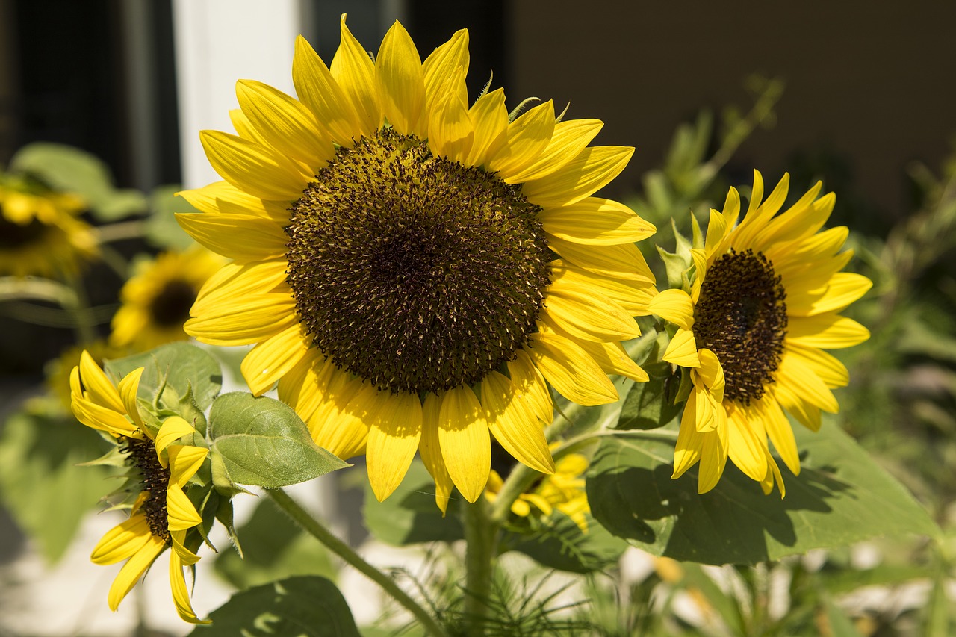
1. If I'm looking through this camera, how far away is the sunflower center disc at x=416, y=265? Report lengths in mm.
Approximately 459 mm
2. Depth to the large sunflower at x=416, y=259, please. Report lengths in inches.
Approximately 18.0 in
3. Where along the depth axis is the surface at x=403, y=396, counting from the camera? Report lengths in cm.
Approximately 46.2 cm
